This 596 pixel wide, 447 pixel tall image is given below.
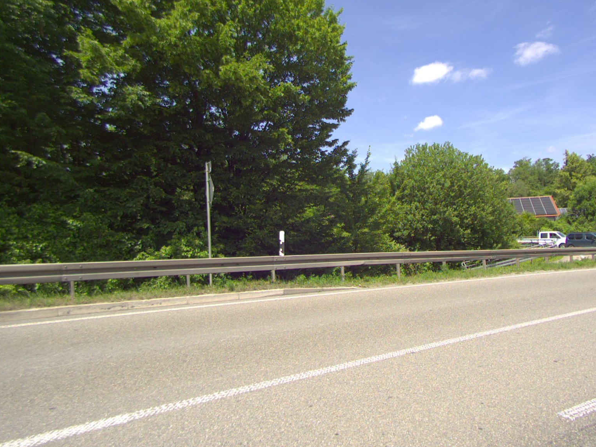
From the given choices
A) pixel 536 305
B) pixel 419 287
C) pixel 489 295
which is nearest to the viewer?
pixel 536 305

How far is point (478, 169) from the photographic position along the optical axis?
23346 mm

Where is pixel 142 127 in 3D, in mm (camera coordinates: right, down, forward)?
(-3778, -2245, 9554)

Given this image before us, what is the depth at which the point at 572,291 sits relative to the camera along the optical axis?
8.48 meters

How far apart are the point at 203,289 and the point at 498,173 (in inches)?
842

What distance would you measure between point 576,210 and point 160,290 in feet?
228

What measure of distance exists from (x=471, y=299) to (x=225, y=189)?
281 inches

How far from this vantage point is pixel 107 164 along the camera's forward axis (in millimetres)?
10149

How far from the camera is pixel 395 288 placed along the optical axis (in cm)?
874

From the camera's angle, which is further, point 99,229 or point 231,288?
point 99,229

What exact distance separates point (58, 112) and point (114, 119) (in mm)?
1341

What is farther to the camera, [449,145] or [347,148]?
[449,145]

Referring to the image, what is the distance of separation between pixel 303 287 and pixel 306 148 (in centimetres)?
503

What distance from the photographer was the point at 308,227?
40.9 feet

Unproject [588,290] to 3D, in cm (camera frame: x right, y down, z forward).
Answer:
(693, 153, 868)

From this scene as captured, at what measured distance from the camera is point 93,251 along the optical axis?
30.8 feet

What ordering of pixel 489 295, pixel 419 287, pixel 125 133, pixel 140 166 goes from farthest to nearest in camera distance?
pixel 125 133 > pixel 140 166 > pixel 419 287 > pixel 489 295

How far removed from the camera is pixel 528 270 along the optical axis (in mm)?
12351

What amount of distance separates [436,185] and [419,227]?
2.55m

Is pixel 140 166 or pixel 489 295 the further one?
pixel 140 166

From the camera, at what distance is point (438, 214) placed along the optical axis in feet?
73.0

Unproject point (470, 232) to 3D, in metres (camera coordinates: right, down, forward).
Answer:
(10.89, 0.53, 23.37)

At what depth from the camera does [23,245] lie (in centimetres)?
860
